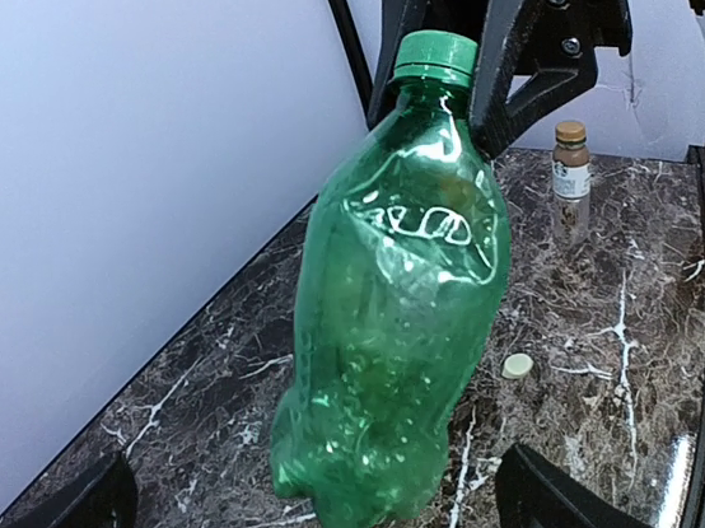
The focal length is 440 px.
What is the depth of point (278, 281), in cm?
70.2
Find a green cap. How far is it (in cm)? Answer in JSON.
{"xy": [443, 56], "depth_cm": 11.5}
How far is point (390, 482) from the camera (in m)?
0.113
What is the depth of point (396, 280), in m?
0.108
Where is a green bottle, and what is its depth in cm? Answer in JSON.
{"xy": [407, 262], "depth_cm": 10.8}
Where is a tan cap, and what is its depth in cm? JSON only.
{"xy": [568, 130], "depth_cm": 45.6}
